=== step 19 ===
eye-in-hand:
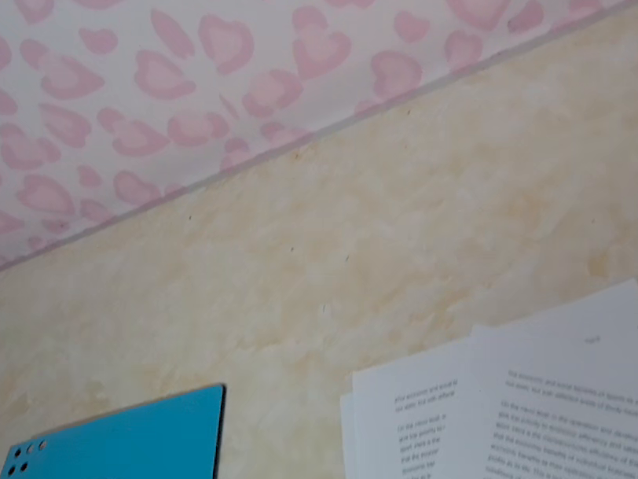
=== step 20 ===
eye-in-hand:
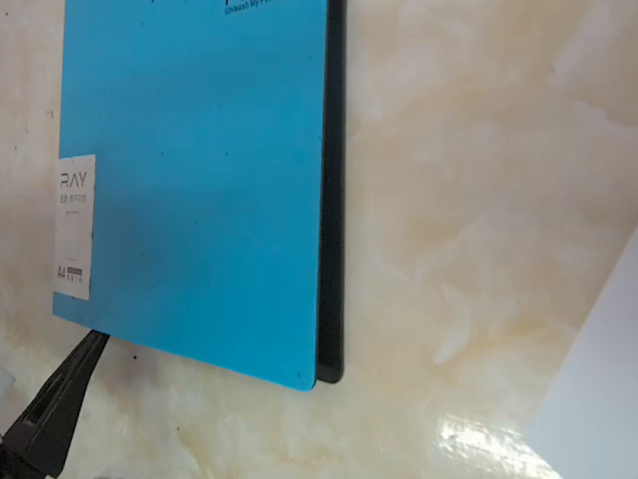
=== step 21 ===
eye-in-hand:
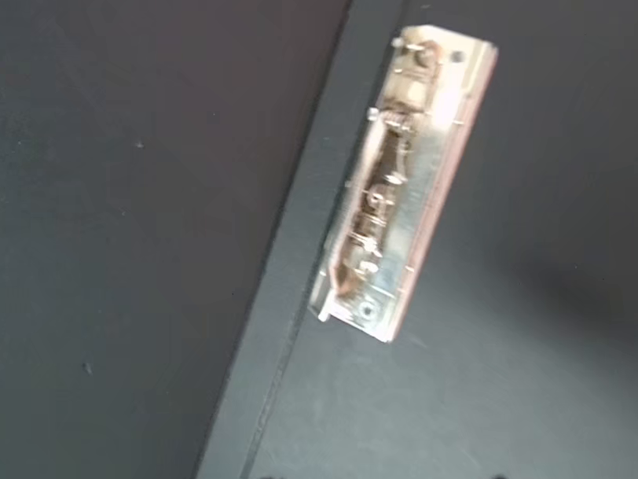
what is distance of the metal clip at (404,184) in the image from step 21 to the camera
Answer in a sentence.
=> Relative to the camera, the metal clip at (404,184) in the image from step 21 sits at a depth of 0.173 m.
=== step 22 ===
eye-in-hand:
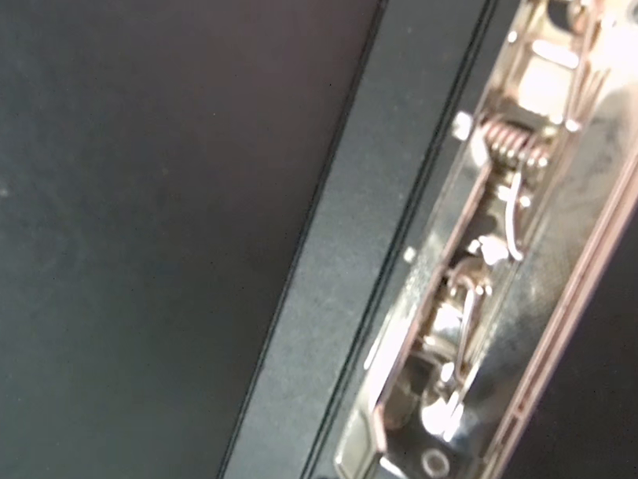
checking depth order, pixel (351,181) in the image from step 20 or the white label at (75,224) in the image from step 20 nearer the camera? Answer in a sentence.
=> Between pixel (351,181) in the image from step 20 and the white label at (75,224) in the image from step 20, the one more in the foreground is pixel (351,181) in the image from step 20.
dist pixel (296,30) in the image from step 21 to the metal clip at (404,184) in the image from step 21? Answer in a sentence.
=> The segment joining pixel (296,30) in the image from step 21 and the metal clip at (404,184) in the image from step 21 has a length of 0.058 m.
